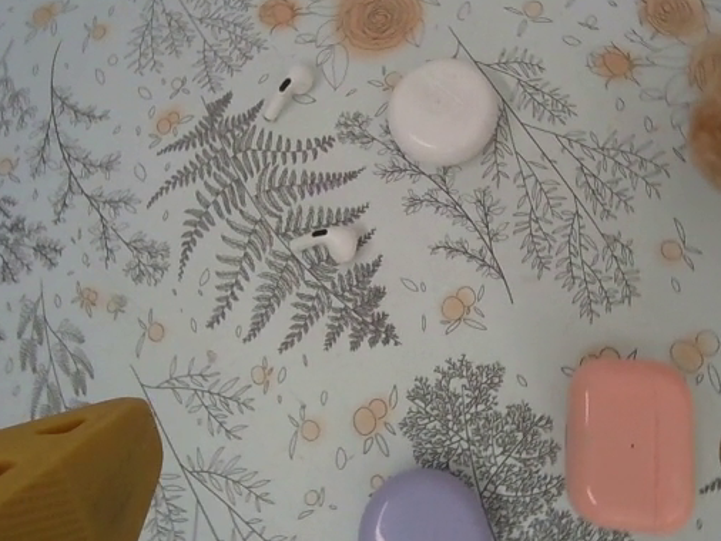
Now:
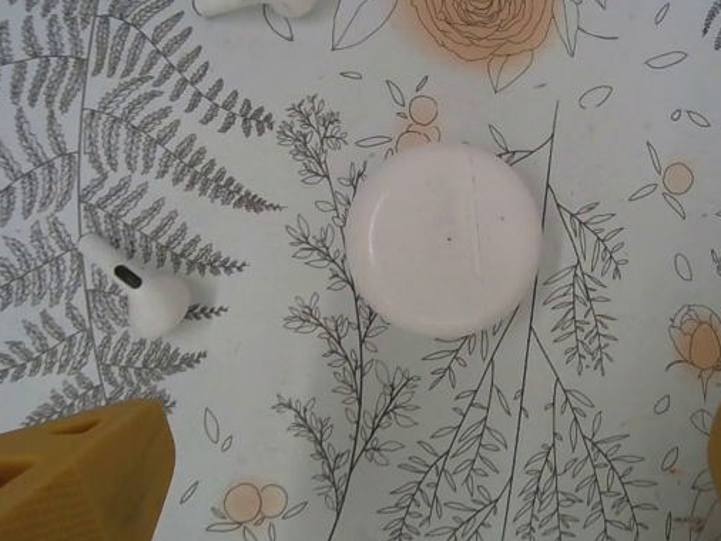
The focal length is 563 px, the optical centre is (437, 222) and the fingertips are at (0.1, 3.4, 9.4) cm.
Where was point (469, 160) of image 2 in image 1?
[422, 69]
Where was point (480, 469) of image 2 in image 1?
[555, 203]
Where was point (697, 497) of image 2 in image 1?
[680, 129]
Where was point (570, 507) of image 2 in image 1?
[618, 185]
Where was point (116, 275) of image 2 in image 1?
[314, 237]
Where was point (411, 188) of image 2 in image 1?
[407, 99]
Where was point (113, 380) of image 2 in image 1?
[349, 299]
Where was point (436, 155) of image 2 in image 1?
[408, 79]
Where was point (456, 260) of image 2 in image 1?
[448, 107]
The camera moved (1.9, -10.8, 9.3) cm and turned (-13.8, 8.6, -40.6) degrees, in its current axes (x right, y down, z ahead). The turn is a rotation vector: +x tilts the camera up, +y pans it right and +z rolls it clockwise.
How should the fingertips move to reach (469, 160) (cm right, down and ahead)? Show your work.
Match in image 1: (422, 69)
Lens distortion: small
Corrected for the turn = (422, 69) rotated by (13.8, -8.6, 40.6) degrees = (502, -78)
Parallax in y = -78 - 160 = -238 px
Pixels from centre = -78 - 222 = -300 px
Depth = (focal length × move down - pixels from centre × move ahead) / parallax = (563 × (-10.8) - (-300) × 9.3) / (-238) = (-6080.4 - (-2790)) / (-238) = -3290.4 / (-238) = 13.8 cm
Right of the camera = (x - centre x) × depth / focal length = (469 - 437) × 13.8 / 563 = 0.8 cm
Down from the camera = (y - centre y) × depth / focal length = (160 - 222) × 13.8 / 563 = -1.5 cm
Offset = (right, down, depth) - fingertips = (0.8, -1.5, 13.8) - (0.1, 3.4, 9.4) = (0.7, -4.9, 4.4) cm
Would the fingertips close on that exact spot? no
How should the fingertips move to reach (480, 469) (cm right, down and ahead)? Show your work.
Match in image 1: (555, 203)
Lens distortion: small
Corrected for the turn = (555, 203) rotated by (13.8, -8.6, 40.6) degrees = (507, 131)
Parallax in y = 131 - 469 = -338 px
Pixels from centre = 131 - 222 = -91 px
Depth = (focal length × move down - pixels from centre × move ahead) / parallax = (563 × (-10.8) - (-91) × 9.3) / (-338) = (-6080.4 - (-846.3)) / (-338) = -5234.1 / (-338) = 15.5 cm
Right of the camera = (x - centre x) × depth / focal length = (480 - 437) × 15.5 / 563 = 1.2 cm
Down from the camera = (y - centre y) × depth / focal length = (469 - 222) × 15.5 / 563 = 6.8 cm
Offset = (right, down, depth) - fingertips = (1.2, 6.8, 15.5) - (0.1, 3.4, 9.4) = (1.1, 3.4, 6.1) cm
Would the fingertips close on that exact spot? no
